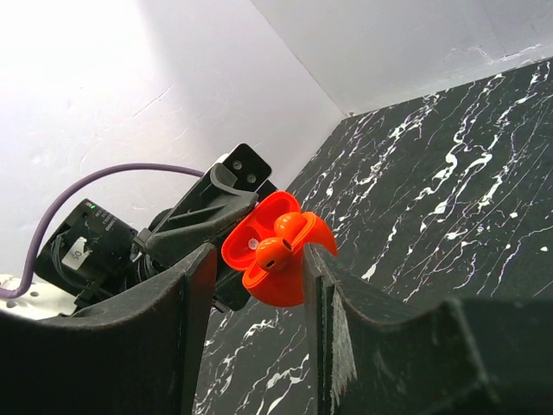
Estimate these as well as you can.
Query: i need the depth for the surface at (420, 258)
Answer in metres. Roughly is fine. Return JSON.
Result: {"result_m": 0.35}
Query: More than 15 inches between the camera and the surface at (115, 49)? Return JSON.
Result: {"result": true}
